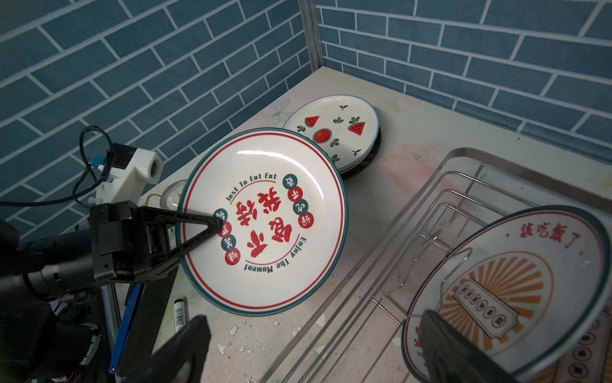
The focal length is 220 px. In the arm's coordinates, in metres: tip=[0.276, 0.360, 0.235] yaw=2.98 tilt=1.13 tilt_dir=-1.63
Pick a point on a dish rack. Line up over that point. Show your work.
Dish rack: at (349, 349)
Spot straight below the gripper: (346, 358)
Gap right in the picture ≈ 0.006 m
Gap up in the picture ≈ 0.009 m
Picture right, in the arm's axes = (cos(yaw), sin(yaw)) = (cos(2.98), sin(2.98)) = (-0.987, 0.161)
Picture up, in the arm's axes = (-sin(yaw), cos(yaw)) = (-0.161, -0.987)
Move = gap right * picture right + gap up * picture up = 0.006 * (-0.987, 0.161) + 0.009 * (-0.161, -0.987) = (-0.007, -0.008) m
Target = tip + move = (0.276, 0.360) + (-0.007, -0.008) = (0.269, 0.352) m
Length of the move = sqrt((-0.007)^2 + (-0.008)^2) = 0.011 m
Lined up to begin with (within 0.02 m)? 0.011 < 0.02, so yes
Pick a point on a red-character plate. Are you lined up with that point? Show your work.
Red-character plate: at (266, 181)
Spot straight below the gripper: (346, 358)
Gap right in the picture ≈ -0.072 m
Gap up in the picture ≈ 0.167 m
Picture right, in the arm's axes = (cos(yaw), sin(yaw)) = (cos(2.98), sin(2.98)) = (-0.987, 0.161)
Picture up, in the arm's axes = (-sin(yaw), cos(yaw)) = (-0.161, -0.987)
Move = gap right * picture right + gap up * picture up = -0.072 * (-0.987, 0.161) + 0.167 * (-0.161, -0.987) = (0.044, -0.176) m
Target = tip + move = (0.276, 0.360) + (0.044, -0.176) = (0.320, 0.184) m
Length of the move = sqrt(0.044^2 + (-0.176)^2) = 0.181 m
Lined up (within 0.02 m)? 0.181 >= 0.02, so no
